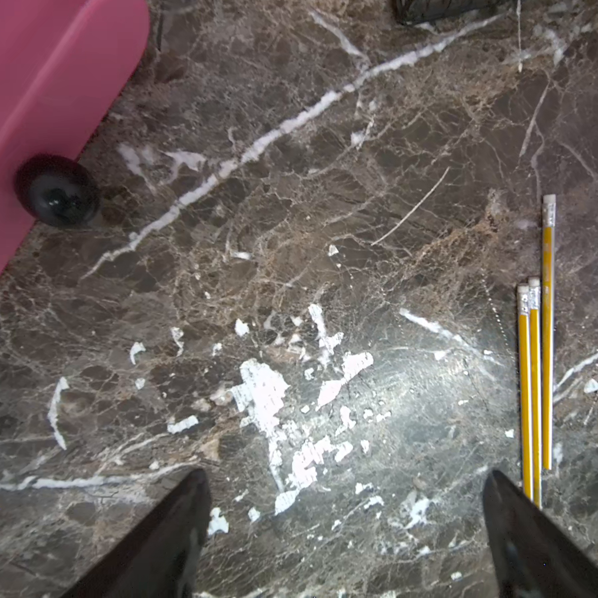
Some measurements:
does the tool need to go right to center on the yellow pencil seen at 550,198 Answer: yep
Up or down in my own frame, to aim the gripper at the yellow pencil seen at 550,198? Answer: Shift up.
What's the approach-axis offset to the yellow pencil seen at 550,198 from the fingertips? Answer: Close to 6.3 in.
